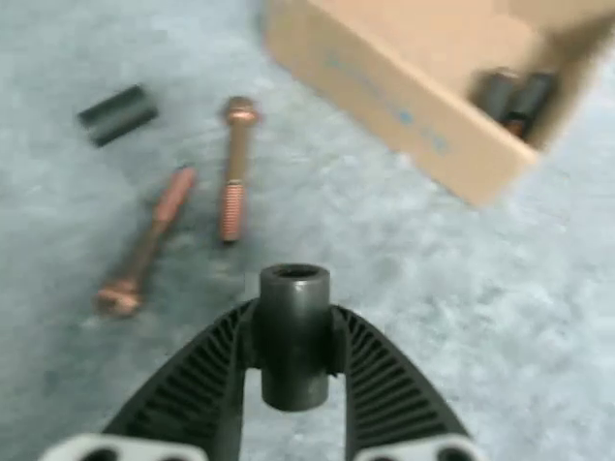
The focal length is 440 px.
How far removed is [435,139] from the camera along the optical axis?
21.2cm

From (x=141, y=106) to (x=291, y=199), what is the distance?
0.278 feet

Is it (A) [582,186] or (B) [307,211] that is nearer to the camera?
(B) [307,211]

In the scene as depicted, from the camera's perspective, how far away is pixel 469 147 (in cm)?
20.2

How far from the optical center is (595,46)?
266mm

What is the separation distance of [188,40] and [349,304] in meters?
0.174

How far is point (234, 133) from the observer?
22.2 centimetres

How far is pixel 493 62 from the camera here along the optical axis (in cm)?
27.8

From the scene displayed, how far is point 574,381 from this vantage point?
20.4cm

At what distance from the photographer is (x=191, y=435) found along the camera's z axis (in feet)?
0.259

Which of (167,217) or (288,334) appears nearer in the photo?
(288,334)

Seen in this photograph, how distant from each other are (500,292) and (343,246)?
3.24 inches

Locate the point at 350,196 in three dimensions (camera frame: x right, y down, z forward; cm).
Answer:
(2.2, -1.8, 22.7)

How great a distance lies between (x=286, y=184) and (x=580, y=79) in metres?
0.172

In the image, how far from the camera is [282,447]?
17.6cm

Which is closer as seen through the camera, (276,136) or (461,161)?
(461,161)

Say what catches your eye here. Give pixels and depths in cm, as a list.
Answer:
- loose black sleeve (116, 114): 21.0 cm

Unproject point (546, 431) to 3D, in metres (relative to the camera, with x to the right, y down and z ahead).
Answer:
(0.107, 0.090, 0.193)
